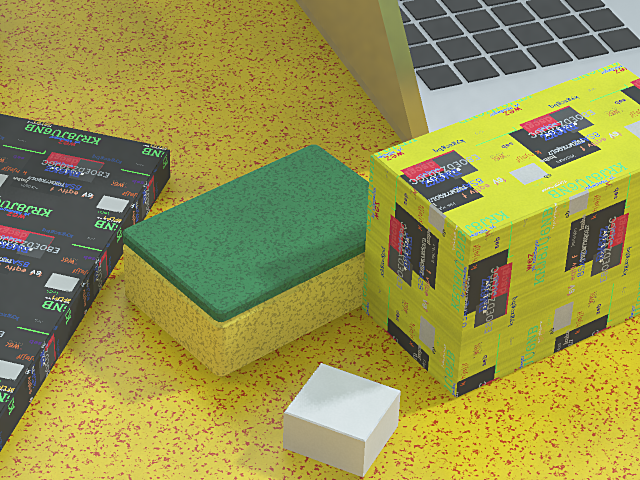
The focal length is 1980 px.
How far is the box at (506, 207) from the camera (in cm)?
77.4
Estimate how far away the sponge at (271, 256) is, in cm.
78.0
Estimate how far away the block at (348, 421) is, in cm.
75.0
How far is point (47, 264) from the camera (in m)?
0.787
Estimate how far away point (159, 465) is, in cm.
72.2
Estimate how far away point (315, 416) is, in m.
0.718
